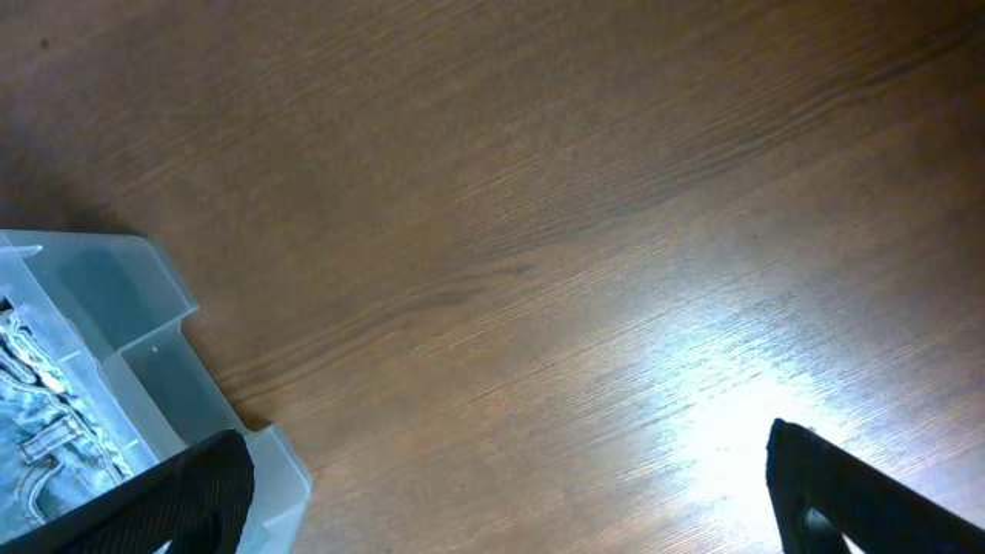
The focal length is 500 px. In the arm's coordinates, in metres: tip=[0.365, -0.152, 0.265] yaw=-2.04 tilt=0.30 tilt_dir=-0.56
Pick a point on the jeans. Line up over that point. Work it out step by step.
Jeans: pixel (63, 467)
Going straight down, the gripper lands at: (479, 273)
Error right in the image ≈ -0.236 m
Error up in the image ≈ -0.100 m
Image right, in the arm's axes = (cos(yaw), sin(yaw)) = (cos(-2.04), sin(-2.04)) = (-0.452, -0.892)
Image up, in the arm's axes = (-sin(yaw), cos(yaw)) = (0.892, -0.452)
Move = error right × image right + error up × image up = -0.236 × (-0.452, -0.892) + (-0.100) × (0.892, -0.452) = (0.017, 0.256) m
Target = tip + move = (0.365, -0.152) + (0.017, 0.256) = (0.382, 0.104) m
Length of the move = √(0.017² + 0.256²) = 0.257 m
Lined up before moving (within 0.02 m)? 0.257 ≥ 0.02, so no
